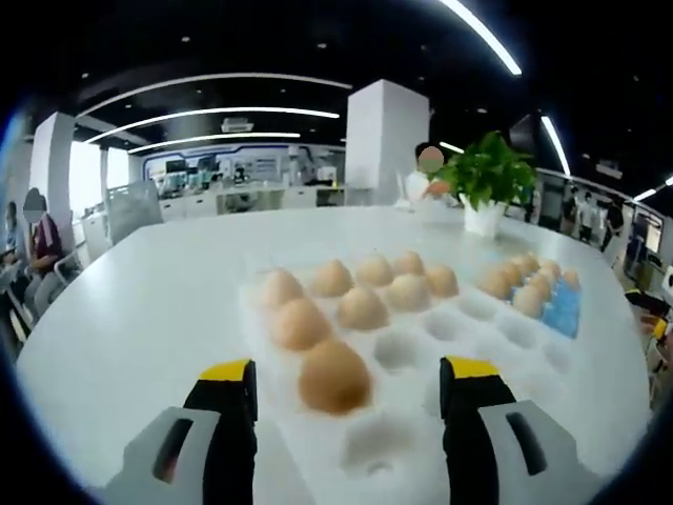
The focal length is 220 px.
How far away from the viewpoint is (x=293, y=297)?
175mm

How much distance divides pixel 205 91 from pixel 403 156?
361.3 centimetres

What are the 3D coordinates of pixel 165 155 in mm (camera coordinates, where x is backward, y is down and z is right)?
(-3613, -2426, -4232)

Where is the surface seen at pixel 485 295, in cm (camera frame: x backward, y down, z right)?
(-21.0, 4.2, 15.7)

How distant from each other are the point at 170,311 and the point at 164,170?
5.770 m

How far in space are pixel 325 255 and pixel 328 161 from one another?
5.595 meters

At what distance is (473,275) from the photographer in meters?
0.345

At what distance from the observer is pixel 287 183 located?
8.383 ft

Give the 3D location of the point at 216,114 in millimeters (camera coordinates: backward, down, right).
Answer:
(-3574, -3157, -2816)

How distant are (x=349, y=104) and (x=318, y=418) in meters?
4.452

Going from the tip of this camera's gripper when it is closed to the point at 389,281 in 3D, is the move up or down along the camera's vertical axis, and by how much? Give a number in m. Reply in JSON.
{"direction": "up", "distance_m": 0.025}

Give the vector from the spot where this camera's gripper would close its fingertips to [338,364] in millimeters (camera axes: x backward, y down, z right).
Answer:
(15, 6, 0)

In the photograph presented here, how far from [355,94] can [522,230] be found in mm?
3731

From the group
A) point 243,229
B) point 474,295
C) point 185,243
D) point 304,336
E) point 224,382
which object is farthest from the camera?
point 243,229

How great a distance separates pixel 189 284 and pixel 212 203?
2.259 m

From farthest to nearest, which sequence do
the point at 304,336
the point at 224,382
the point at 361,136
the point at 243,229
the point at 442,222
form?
1. the point at 361,136
2. the point at 442,222
3. the point at 243,229
4. the point at 304,336
5. the point at 224,382

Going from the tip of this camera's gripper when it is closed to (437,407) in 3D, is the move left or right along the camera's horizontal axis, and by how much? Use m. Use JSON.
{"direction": "right", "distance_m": 0.056}

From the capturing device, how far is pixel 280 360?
0.126m

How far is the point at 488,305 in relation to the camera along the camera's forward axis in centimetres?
19.1

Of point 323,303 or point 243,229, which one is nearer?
point 323,303

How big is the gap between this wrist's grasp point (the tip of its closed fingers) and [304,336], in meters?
0.024

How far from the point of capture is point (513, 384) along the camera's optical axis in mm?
101

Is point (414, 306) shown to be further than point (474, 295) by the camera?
No

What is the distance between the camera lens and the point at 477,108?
9.584 ft

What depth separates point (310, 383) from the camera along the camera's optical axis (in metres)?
0.103

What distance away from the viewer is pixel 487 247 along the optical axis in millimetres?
516

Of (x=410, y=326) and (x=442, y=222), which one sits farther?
(x=442, y=222)
